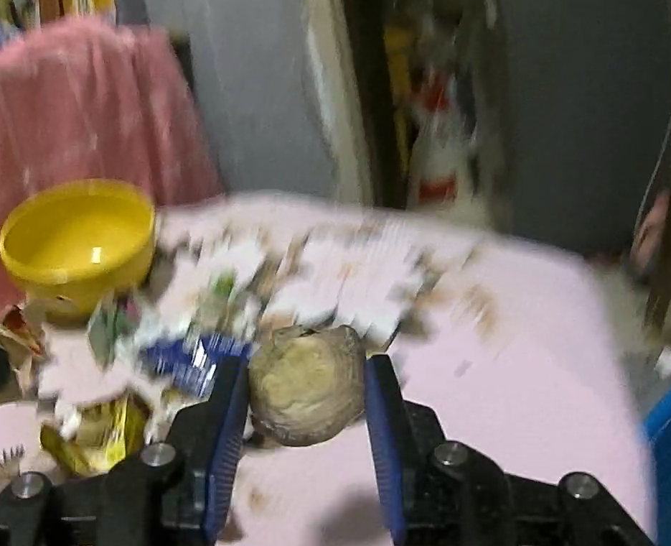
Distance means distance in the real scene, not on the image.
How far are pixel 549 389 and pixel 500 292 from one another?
8.7 cm

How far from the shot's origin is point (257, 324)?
0.981ft

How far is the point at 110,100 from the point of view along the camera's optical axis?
45.5 cm

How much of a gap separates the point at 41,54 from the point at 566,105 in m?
1.059

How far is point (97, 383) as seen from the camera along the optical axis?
0.259 metres

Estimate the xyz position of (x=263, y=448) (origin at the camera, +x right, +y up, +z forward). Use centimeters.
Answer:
(-3.7, -9.3, 21.9)

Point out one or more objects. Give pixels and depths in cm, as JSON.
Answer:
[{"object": "yellow bowl", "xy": [77, 243], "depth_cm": 37.3}]

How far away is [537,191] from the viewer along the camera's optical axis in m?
1.054

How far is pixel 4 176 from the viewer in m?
0.323

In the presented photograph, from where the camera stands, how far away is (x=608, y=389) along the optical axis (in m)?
0.215

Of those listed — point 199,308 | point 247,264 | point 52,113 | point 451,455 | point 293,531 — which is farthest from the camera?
point 52,113

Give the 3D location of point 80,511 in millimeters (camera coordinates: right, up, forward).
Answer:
(-45, -44, 62)

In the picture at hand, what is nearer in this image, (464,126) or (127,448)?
(127,448)

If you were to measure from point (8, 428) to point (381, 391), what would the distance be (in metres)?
0.255

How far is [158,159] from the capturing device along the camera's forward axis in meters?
0.556

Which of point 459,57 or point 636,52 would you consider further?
point 459,57

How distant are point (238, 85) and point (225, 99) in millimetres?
34

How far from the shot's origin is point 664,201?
2.999 feet
